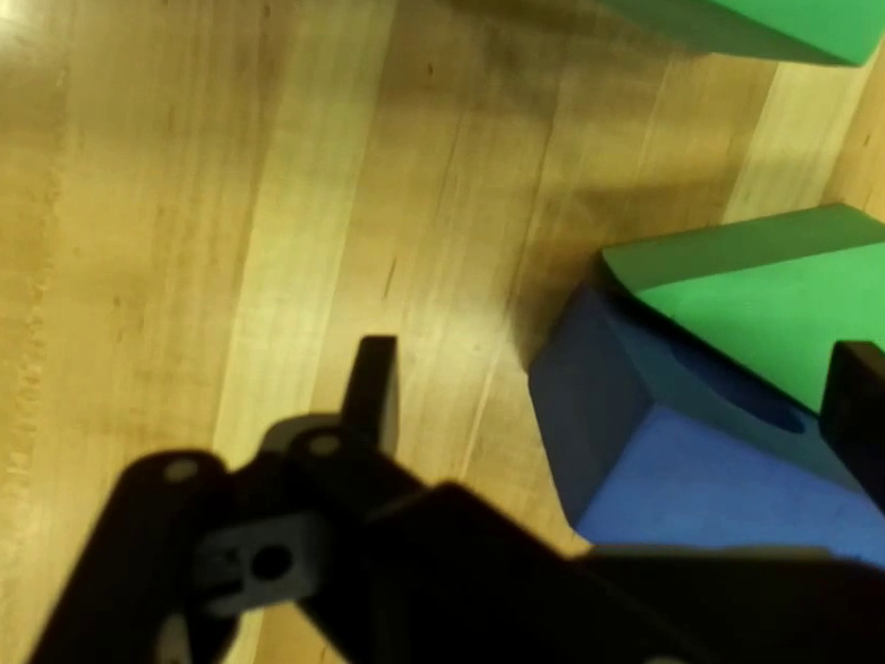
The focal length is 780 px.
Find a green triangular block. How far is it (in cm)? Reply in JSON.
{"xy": [780, 284], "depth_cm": 19.3}
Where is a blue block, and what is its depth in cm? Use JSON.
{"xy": [695, 463], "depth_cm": 16.5}
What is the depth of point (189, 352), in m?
0.232
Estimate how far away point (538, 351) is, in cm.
23.7
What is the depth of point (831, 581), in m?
0.090
